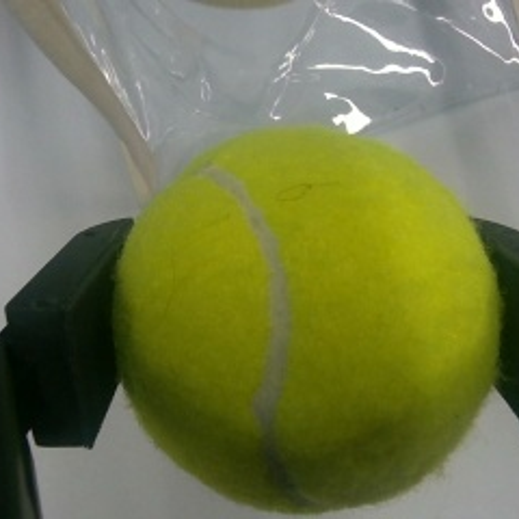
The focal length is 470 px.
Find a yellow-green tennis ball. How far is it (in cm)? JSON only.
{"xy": [308, 308], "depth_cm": 6.7}
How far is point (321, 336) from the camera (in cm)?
6.6
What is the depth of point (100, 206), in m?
0.285
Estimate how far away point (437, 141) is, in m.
0.272
